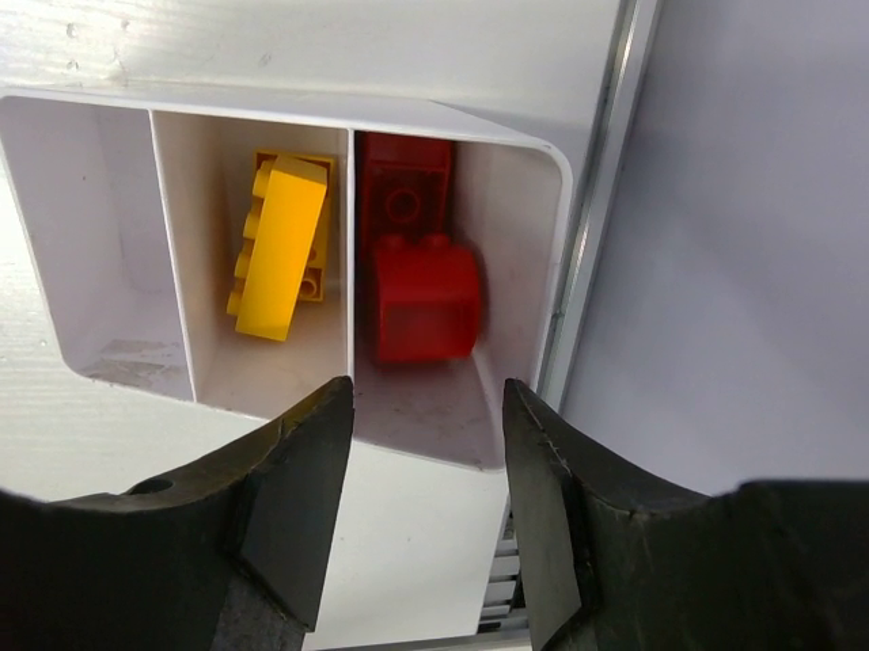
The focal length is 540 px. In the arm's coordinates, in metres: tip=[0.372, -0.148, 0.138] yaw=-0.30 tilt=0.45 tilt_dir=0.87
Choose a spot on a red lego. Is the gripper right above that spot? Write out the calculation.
Red lego: at (424, 288)
Spot straight below the gripper: (410, 327)
Offset right in the picture: about 0.005 m
Offset up in the picture: about 0.013 m
Picture right, in the arm's axes = (cos(yaw), sin(yaw)) = (cos(-0.30), sin(-0.30)) = (0.955, -0.296)
Picture up, in the arm's axes = (-sin(yaw), cos(yaw)) = (0.296, 0.955)
Move = offset right * picture right + offset up * picture up = 0.005 * (0.955, -0.296) + 0.013 * (0.296, 0.955) = (0.009, 0.011) m
Goal = tip + move = (0.372, -0.148) + (0.009, 0.011) = (0.381, -0.137) m
Distance to move = sqrt(0.009^2 + 0.011^2) = 0.014 m
Lined up (within 0.02 m)? 0.014 < 0.02, so yes
